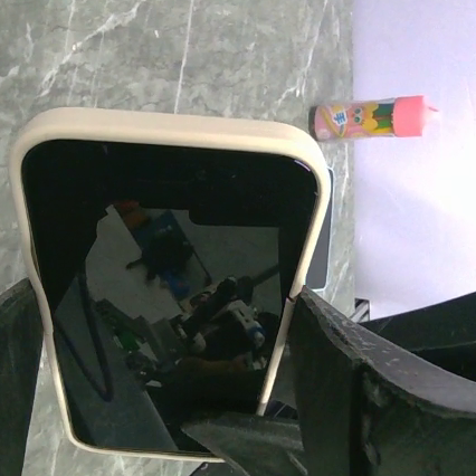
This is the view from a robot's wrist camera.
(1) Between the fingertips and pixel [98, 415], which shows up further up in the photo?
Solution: the fingertips
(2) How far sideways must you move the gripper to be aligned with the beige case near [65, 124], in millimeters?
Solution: 21 to the left
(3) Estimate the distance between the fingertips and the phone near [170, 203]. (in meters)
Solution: 0.041
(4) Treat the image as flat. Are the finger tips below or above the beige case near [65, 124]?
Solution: below
